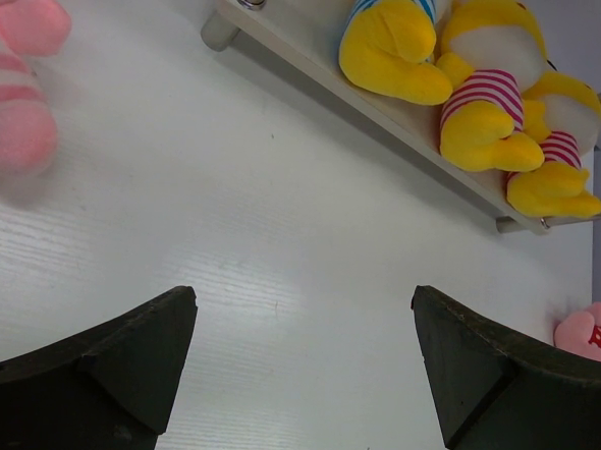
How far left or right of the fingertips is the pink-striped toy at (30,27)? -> 14.6 cm to the left
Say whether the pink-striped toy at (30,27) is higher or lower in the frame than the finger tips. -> higher
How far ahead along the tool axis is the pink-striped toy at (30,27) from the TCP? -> ~14.1 cm
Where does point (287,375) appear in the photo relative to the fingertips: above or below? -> below
